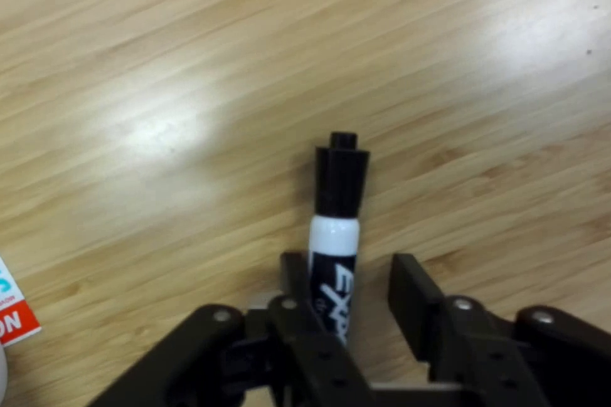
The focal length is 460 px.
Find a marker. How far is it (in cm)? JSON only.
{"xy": [342, 162], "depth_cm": 14.2}
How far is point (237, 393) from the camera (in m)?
0.121
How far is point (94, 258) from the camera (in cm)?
16.8
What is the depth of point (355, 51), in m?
0.155
